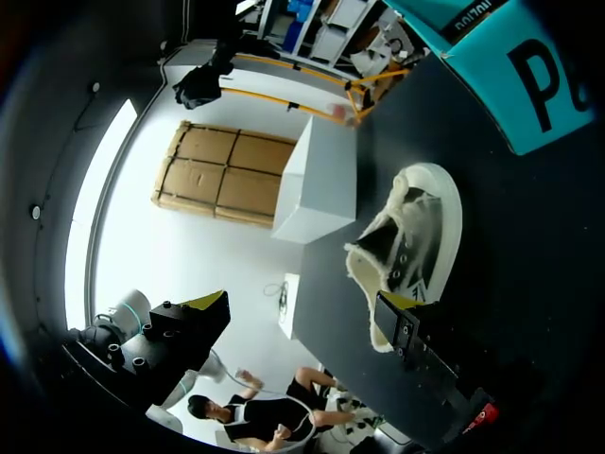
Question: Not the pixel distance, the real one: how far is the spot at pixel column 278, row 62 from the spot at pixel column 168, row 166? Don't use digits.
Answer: five feet

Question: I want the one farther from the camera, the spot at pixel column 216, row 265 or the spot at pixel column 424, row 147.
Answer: the spot at pixel column 216, row 265

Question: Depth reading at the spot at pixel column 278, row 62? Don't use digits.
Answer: five feet

